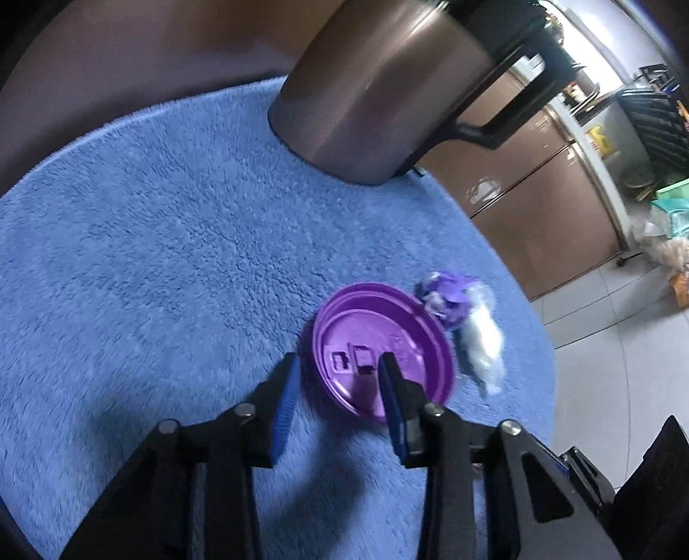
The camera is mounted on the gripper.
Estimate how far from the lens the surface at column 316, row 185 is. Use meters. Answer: 0.194
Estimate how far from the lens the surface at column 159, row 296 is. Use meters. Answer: 0.107
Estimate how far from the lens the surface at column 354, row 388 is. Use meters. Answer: 0.128
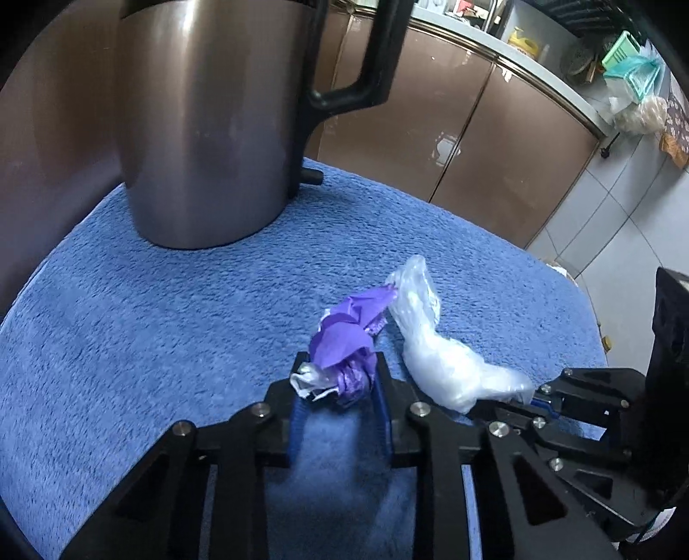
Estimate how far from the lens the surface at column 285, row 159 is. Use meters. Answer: 0.172
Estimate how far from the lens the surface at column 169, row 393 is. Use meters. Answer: 0.108
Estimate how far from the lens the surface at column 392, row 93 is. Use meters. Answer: 0.648
